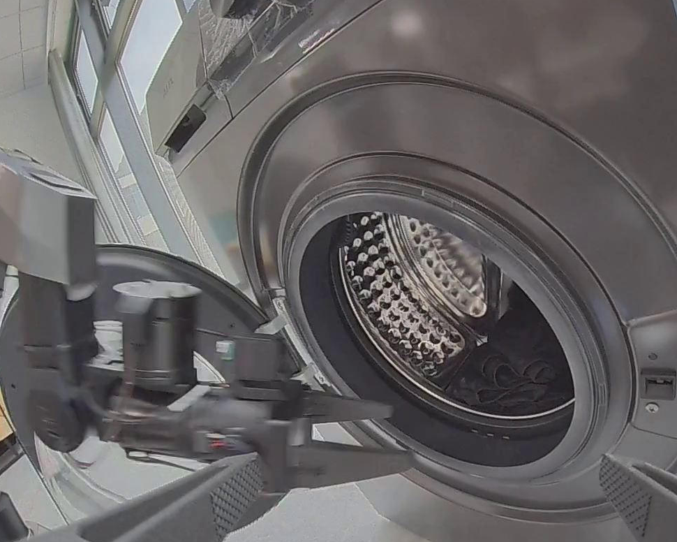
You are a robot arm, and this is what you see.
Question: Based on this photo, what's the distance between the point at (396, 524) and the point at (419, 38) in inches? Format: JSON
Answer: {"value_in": 30.6}

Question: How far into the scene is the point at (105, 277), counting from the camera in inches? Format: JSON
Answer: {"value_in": 15.6}

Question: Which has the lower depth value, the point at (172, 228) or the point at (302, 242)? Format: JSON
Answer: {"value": "point at (302, 242)"}

